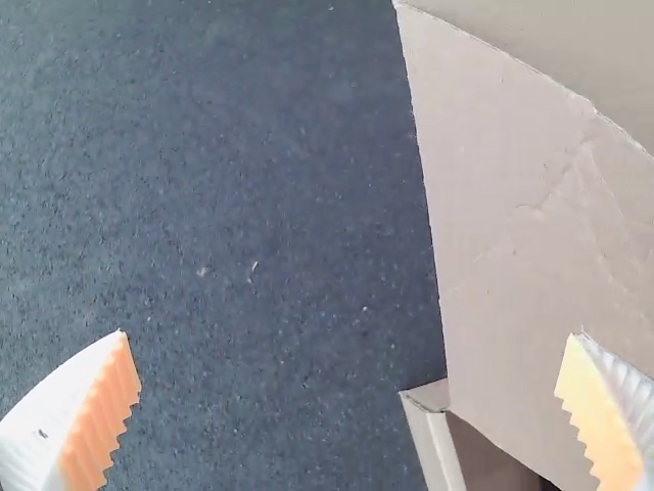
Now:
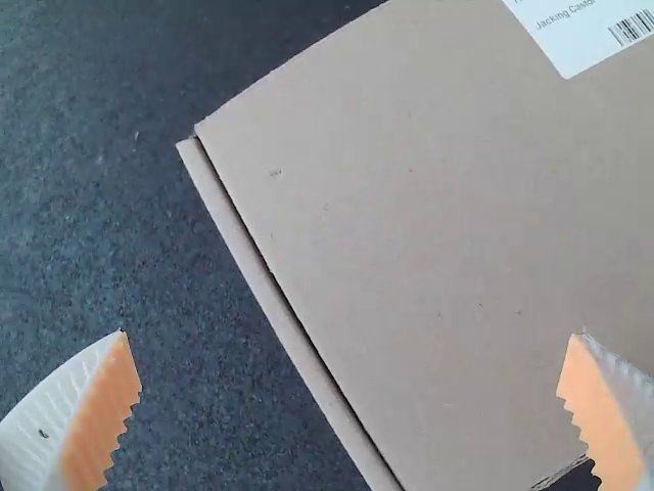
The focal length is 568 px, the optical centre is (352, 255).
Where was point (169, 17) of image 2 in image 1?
[308, 135]
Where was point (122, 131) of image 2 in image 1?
[236, 252]
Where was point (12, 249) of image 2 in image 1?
[69, 322]
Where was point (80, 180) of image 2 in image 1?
[174, 286]
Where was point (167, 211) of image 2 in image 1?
[281, 360]
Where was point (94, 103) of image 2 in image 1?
[202, 201]
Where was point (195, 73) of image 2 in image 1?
[333, 222]
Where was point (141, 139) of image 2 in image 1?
[260, 272]
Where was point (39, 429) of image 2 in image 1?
on the gripper
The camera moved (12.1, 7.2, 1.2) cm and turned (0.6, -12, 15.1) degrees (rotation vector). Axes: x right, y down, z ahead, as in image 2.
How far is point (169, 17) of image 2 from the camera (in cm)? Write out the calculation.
In image 1: (308, 135)
Lens distortion: too large to triangulate
Estimated depth ≈ 26.7 cm
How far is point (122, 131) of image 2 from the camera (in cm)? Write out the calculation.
In image 1: (236, 252)
Lens distortion: too large to triangulate
Estimated depth ≈ 26.3 cm
